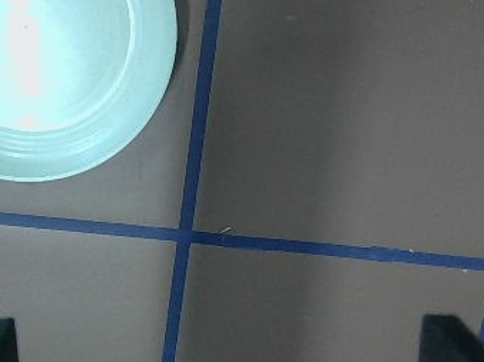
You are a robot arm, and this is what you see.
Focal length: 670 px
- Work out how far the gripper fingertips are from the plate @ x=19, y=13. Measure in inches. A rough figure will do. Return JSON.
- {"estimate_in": 13}
